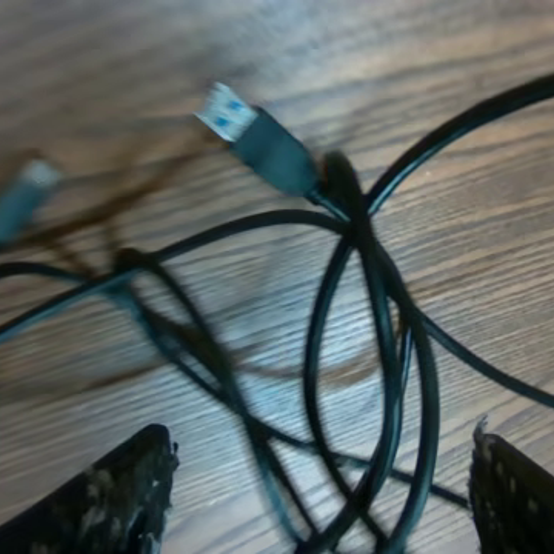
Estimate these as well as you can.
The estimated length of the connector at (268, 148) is five centimetres.
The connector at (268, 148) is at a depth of seventeen centimetres.
